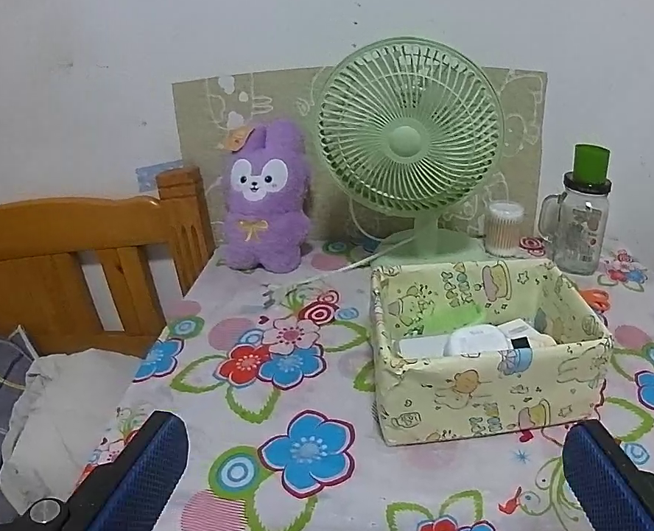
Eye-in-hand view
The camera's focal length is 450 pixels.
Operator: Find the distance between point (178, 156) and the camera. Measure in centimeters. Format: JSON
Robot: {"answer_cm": 73.1}
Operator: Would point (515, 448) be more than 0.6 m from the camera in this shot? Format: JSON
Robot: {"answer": false}
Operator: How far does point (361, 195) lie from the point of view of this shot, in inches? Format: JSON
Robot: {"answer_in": 21.7}
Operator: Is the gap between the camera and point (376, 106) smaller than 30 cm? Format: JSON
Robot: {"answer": false}
